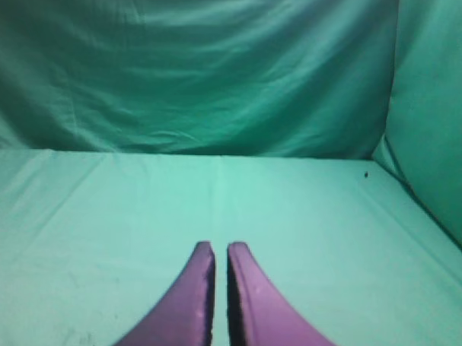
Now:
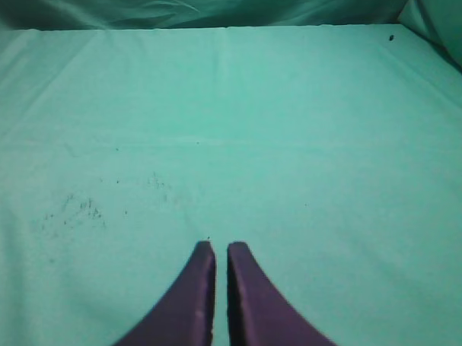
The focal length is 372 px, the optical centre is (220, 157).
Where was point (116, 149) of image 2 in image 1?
[117, 280]
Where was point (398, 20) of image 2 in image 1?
[371, 158]
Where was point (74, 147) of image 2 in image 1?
[78, 276]
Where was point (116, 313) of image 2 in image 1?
out of view
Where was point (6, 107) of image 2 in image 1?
[17, 231]
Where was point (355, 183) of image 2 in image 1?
[335, 327]
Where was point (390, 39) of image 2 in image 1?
[365, 175]
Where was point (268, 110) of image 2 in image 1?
[257, 244]
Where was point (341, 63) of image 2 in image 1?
[322, 198]
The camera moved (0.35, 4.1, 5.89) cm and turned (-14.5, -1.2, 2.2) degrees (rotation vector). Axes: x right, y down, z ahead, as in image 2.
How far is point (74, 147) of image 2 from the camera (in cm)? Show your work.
In image 1: (78, 276)
Lens distortion: small
Without the rotation = (78, 276) rotated by (14.5, 1.2, -2.2) degrees = (96, 182)
Disparity in y = 182 - 147 = 35 px
Pixels from centre = 182 - 157 = 25 px
Depth = (focal length * move down - pixels from centre * move ahead) / disparity = (372 * 4.1 - 25 * 5.89) / 35 = (1525.2 - 147.25) / 35 = 1377.95 / 35 = 39.4 cm
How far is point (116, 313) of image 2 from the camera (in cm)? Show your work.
In image 1: out of view, so can't triangulate
Depth by eye ≈ 24.6 cm
